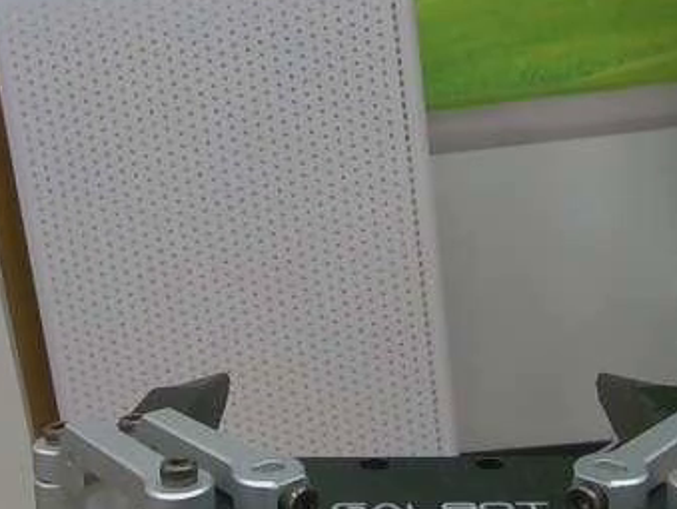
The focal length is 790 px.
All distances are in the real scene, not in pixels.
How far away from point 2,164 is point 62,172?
14.1 centimetres

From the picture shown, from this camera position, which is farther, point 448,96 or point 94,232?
point 448,96

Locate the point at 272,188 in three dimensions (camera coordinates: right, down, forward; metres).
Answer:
(-0.085, -0.087, 1.029)

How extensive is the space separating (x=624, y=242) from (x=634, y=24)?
1.372ft

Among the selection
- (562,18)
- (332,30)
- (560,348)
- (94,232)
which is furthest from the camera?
(560,348)

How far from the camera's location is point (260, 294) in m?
1.064

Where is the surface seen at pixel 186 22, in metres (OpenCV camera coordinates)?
(-0.191, -0.294, 0.988)

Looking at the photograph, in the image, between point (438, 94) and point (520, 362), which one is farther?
point (520, 362)

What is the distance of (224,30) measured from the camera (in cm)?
98.6

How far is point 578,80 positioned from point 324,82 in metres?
0.675

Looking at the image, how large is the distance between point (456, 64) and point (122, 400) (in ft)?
2.775

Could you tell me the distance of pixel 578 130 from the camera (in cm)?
148.0

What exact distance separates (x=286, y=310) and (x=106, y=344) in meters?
0.255

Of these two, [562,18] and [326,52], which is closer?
[326,52]

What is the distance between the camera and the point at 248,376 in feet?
3.585

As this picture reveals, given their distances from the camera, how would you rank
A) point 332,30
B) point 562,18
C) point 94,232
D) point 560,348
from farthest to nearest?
point 560,348 > point 562,18 > point 94,232 > point 332,30

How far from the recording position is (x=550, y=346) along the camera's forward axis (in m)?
1.586

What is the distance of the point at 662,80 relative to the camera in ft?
4.736

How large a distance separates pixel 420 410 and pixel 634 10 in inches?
34.13

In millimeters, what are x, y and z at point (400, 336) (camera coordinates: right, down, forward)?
(84, 109, 1061)

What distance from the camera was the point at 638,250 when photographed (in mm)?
1523

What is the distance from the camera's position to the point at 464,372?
161.0 centimetres

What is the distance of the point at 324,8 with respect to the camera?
969 millimetres
